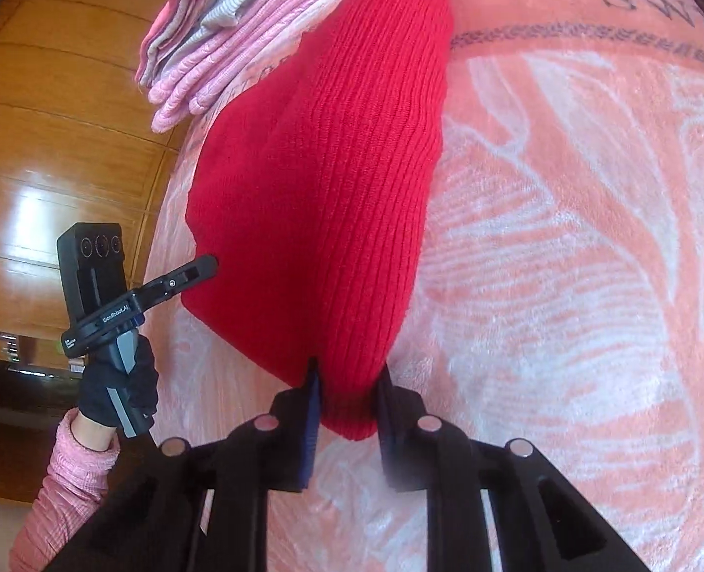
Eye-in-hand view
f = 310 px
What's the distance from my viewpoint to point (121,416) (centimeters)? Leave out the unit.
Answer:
21.2
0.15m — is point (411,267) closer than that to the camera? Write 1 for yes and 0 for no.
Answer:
1
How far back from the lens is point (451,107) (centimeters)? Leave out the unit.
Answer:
13.0
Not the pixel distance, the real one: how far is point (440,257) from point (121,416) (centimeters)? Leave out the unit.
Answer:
31.0
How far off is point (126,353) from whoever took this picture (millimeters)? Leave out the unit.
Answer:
214
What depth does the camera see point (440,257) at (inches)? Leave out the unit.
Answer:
4.9
